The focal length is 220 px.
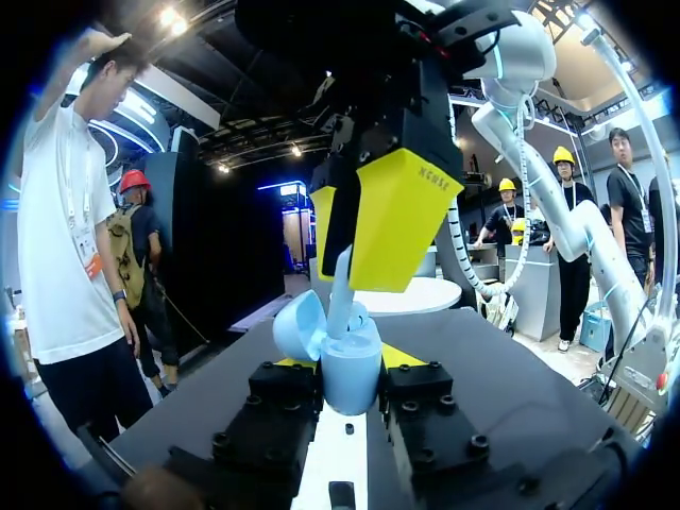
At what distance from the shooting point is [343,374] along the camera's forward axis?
0.274ft

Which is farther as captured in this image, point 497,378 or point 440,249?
point 440,249

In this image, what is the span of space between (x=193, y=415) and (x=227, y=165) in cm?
675.2

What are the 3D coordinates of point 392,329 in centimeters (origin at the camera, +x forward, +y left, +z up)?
(56.0, -11.1, -18.2)

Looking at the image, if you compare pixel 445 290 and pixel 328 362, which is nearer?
pixel 328 362

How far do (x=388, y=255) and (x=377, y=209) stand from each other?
0.013 meters

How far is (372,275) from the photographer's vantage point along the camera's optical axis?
0.210 ft

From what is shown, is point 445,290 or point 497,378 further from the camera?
point 445,290

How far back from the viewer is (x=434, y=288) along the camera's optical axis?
1042mm

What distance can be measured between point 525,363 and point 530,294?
179.4 cm

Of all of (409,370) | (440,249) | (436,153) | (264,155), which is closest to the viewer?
(436,153)

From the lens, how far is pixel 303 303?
97mm

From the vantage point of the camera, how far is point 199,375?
323 mm

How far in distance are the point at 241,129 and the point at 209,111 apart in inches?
84.11

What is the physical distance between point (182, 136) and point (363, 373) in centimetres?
377.1

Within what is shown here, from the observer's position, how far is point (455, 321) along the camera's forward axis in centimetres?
55.8

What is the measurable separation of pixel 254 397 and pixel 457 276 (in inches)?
45.77

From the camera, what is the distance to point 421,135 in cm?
4.8

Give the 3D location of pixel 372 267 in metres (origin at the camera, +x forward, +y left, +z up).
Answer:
(0.063, -0.006, -0.002)

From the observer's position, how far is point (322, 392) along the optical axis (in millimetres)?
92

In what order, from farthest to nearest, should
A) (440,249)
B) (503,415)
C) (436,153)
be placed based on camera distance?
1. (440,249)
2. (503,415)
3. (436,153)

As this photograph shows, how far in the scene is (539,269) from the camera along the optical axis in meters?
1.413

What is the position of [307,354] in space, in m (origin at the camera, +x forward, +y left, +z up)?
(0.089, 0.018, -0.041)
